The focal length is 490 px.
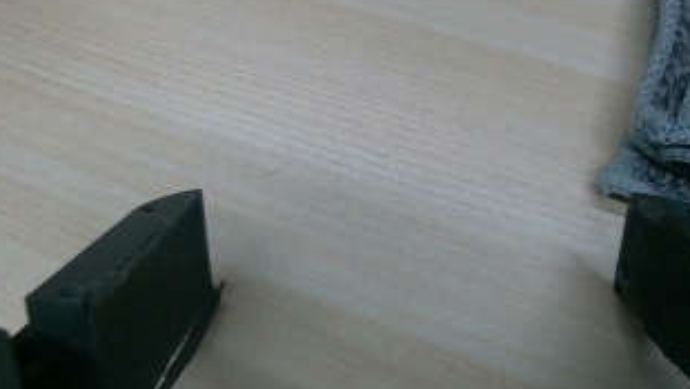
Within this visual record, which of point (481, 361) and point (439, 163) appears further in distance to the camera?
point (439, 163)

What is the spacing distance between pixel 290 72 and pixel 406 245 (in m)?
0.057

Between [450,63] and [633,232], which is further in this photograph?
[450,63]

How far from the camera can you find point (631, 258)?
81 mm

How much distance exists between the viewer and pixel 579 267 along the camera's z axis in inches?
3.96

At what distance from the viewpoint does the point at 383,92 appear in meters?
0.125

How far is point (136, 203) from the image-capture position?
4.43 inches

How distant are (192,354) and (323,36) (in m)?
0.088

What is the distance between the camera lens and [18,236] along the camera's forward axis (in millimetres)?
110

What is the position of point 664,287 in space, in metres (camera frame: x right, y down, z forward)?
(0.050, 0.015, 0.073)

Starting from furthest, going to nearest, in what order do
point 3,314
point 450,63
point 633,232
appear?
point 450,63 > point 3,314 > point 633,232

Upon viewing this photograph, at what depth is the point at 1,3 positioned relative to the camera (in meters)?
0.146

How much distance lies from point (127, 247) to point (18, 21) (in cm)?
11.5

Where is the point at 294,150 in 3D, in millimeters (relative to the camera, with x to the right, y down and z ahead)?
(-12, -11, 117)

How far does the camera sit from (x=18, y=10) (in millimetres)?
144

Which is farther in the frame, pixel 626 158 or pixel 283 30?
pixel 283 30

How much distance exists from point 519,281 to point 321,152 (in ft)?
0.176

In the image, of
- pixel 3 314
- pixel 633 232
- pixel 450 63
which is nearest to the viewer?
pixel 633 232

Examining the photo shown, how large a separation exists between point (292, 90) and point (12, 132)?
0.070 meters

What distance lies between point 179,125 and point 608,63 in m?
0.114

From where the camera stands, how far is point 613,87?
122 mm

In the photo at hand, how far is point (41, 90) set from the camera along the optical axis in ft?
0.426

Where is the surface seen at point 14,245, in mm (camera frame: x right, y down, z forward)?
(-72, 11, 110)
